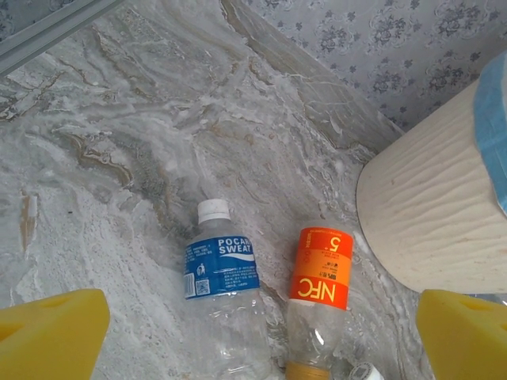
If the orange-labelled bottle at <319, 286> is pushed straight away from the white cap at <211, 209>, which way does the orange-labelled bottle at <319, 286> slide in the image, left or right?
Right

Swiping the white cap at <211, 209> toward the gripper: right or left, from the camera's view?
Right

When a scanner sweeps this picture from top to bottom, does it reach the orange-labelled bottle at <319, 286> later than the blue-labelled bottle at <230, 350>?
No

